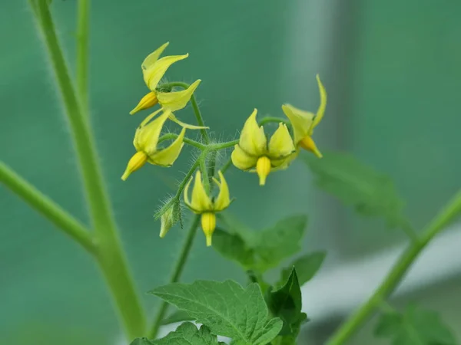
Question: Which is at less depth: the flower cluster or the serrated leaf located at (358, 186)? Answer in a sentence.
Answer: Pretty sure it's the flower cluster.

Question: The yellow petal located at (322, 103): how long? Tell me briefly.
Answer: Approximately 0.6in.

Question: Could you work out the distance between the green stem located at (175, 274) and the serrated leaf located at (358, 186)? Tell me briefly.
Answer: Close to 3.8in.

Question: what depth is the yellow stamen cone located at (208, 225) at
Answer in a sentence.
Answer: It's 8.8in away.

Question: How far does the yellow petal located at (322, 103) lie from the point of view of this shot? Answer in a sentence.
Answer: The yellow petal located at (322, 103) sits about 9.1in away.

